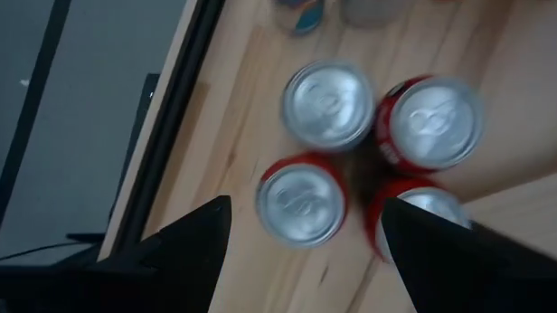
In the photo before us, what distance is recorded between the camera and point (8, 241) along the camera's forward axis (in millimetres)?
1226

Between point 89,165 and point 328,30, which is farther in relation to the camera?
point 89,165

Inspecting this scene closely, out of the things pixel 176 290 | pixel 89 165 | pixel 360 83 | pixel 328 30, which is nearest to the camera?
pixel 176 290

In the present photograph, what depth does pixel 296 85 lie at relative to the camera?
18.1 centimetres

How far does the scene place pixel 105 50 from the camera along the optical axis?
115.2 centimetres

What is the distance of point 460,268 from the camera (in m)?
0.07

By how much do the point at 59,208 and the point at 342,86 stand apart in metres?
1.40

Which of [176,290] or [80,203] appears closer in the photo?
[176,290]

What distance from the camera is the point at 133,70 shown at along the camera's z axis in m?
1.14

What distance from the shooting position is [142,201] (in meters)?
0.31

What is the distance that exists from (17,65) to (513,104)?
161.6 cm

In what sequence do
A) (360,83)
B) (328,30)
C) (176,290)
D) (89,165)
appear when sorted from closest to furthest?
(176,290) → (360,83) → (328,30) → (89,165)

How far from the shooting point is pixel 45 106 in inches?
46.71

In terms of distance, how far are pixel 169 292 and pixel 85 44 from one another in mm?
1406

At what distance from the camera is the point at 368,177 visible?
294mm

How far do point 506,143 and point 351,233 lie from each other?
0.17 meters

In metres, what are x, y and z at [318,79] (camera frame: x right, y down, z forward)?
(0.024, -0.047, 0.177)

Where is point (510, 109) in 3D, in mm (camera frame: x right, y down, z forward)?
(225, -46, 277)

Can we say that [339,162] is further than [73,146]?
No

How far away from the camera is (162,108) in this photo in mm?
301

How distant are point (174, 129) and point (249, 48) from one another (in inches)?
4.54

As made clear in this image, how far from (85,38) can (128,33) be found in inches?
7.19

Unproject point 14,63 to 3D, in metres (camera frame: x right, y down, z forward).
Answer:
(-1.072, -0.377, 1.202)
